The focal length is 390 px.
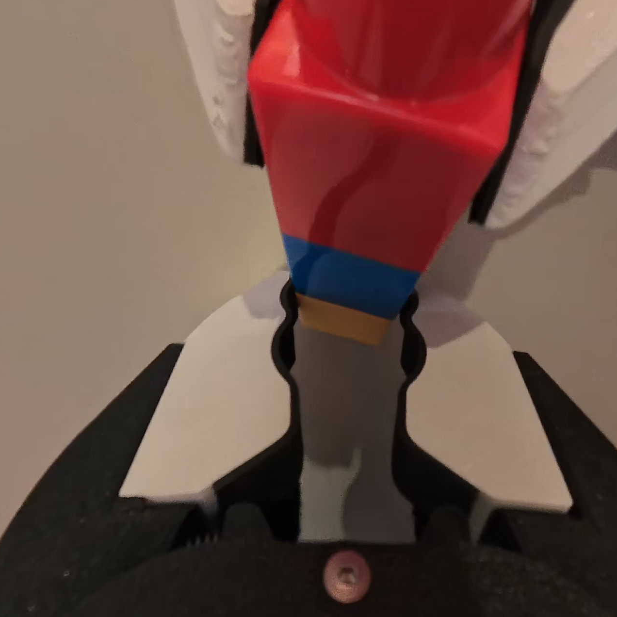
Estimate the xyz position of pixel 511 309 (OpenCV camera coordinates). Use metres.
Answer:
(0.121, 0.000, 0.219)

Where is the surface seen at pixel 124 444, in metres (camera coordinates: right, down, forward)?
(-0.032, 0.024, 0.073)

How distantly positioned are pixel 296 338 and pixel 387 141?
0.166m

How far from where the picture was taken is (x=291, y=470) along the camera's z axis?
0.075 metres

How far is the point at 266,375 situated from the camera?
0.086 m

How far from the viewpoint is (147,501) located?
0.065m

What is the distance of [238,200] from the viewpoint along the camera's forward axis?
23.1 centimetres

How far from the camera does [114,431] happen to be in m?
0.076

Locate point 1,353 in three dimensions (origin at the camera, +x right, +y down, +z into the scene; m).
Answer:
(-0.143, 0.021, 0.203)

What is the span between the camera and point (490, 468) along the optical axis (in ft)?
0.210

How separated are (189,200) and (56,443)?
0.136 metres

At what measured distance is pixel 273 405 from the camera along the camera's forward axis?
0.078 m

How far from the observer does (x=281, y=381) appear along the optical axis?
0.275 feet

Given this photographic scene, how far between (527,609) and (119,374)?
0.196 m

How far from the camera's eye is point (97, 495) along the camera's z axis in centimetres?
6.6
